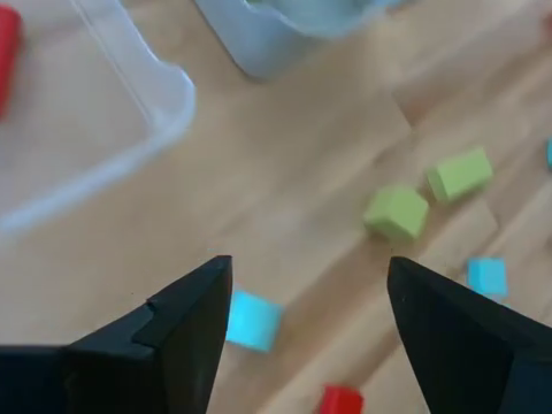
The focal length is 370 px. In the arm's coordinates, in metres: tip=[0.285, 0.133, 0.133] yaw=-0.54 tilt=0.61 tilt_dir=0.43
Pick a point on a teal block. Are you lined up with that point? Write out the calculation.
Teal block: pixel (255, 314)
Where the gripper would land if it went straight down: (216, 270)
Gap right in the image ≈ 0.024 m
Gap up in the image ≈ -0.029 m
Image right, in the arm's axes = (cos(yaw), sin(yaw)) = (cos(-0.54), sin(-0.54)) = (0.858, -0.514)
Image up, in the arm's axes = (-sin(yaw), cos(yaw)) = (0.514, 0.858)
Move = gap right × image right + gap up × image up = 0.024 × (0.858, -0.514) + (-0.029) × (0.514, 0.858) = (0.006, -0.037) m
New position = tip + move = (0.285, 0.133) + (0.006, -0.037) = (0.291, 0.096) m
Distance to move = √(0.006² + (-0.037)²) = 0.037 m
Lined up (within 0.02 m)? 0.037 ≥ 0.02, so no
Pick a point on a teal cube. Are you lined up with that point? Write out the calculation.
Teal cube: pixel (485, 268)
Where the gripper would land if it went straight down: (216, 270)
Gap right in the image ≈ 0.233 m
Gap up in the image ≈ 0.000 m
Image right, in the arm's axes = (cos(yaw), sin(yaw)) = (cos(-0.54), sin(-0.54)) = (0.858, -0.514)
Image up, in the arm's axes = (-sin(yaw), cos(yaw)) = (0.514, 0.858)
Move = gap right × image right + gap up × image up = 0.233 × (0.858, -0.514) + 0.000 × (0.514, 0.858) = (0.200, -0.120) m
New position = tip + move = (0.285, 0.133) + (0.200, -0.120) = (0.485, 0.013) m
Distance to move = √(0.200² + (-0.120)²) = 0.233 m
Lined up (within 0.02 m)? 0.233 ≥ 0.02, so no
